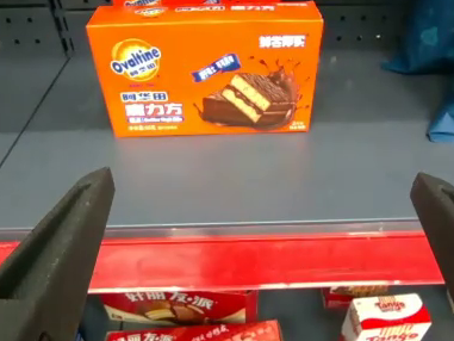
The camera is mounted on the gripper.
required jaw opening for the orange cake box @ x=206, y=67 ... 101 millimeters
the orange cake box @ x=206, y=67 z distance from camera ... 300 millimeters
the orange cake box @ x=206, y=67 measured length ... 170 millimeters
